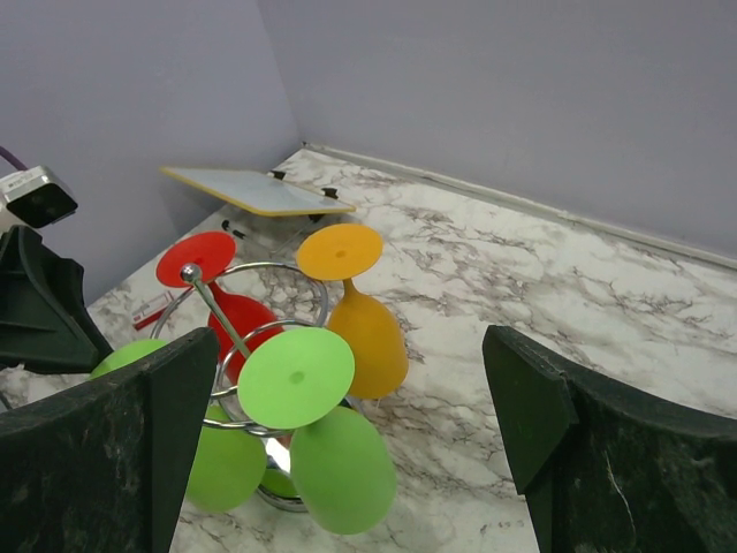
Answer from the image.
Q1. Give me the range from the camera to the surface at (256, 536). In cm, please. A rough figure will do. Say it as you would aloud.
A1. Forty-seven centimetres

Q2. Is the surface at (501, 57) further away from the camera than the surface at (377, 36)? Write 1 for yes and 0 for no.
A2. 0

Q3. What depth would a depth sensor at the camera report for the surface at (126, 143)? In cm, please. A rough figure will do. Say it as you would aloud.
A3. Seventy-six centimetres

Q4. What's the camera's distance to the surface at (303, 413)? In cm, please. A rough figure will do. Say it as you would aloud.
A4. Twenty-six centimetres

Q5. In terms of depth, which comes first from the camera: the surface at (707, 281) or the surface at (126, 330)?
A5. The surface at (707, 281)

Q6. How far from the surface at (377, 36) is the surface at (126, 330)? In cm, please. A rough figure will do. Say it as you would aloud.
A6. Sixty-two centimetres

